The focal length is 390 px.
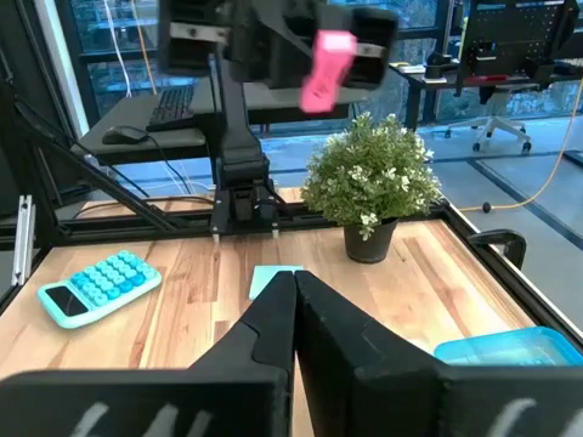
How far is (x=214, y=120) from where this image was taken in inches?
41.16

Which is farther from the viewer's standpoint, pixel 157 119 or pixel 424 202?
pixel 157 119

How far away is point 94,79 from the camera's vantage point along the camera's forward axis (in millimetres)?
3393

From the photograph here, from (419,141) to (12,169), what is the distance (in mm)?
651

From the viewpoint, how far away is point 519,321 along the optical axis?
524mm

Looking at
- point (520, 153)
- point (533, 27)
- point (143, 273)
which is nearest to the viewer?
point (143, 273)

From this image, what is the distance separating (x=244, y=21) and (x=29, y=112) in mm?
515

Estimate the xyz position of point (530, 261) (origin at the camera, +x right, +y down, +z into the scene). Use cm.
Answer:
(127.3, 23.1, 220.5)

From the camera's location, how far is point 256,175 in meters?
0.669

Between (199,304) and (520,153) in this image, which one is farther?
(520,153)

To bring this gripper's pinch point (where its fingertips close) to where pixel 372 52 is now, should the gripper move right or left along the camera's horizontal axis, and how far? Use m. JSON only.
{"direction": "right", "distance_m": 0.052}

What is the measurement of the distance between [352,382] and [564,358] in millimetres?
503

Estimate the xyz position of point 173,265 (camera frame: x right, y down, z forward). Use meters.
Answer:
(-0.198, 0.078, 0.640)

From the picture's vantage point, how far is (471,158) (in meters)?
3.590

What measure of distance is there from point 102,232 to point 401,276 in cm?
53.5

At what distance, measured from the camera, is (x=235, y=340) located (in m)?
0.066

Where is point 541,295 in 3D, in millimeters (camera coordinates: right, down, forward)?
(326, 101, 541)

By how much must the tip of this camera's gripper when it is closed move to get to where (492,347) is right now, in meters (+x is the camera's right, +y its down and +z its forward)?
(0.230, 0.131, 0.362)

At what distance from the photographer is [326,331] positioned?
0.238ft

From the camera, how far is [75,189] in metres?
2.661

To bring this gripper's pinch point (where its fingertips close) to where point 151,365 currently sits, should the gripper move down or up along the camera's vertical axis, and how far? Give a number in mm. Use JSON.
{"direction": "down", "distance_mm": 158}

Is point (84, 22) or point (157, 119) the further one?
point (84, 22)

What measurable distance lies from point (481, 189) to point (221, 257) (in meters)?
2.807

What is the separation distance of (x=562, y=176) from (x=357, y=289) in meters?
3.332

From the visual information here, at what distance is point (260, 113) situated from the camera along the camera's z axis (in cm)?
102.0

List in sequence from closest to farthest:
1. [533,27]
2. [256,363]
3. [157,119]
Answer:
1. [256,363]
2. [157,119]
3. [533,27]

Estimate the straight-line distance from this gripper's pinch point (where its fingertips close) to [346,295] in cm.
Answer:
47.7
